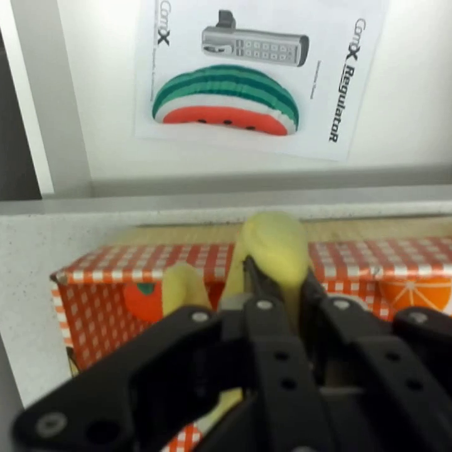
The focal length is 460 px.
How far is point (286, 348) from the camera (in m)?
0.100
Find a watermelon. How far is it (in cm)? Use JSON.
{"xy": [225, 95], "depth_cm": 39.4}
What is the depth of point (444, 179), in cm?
45.7
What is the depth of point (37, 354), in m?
0.405
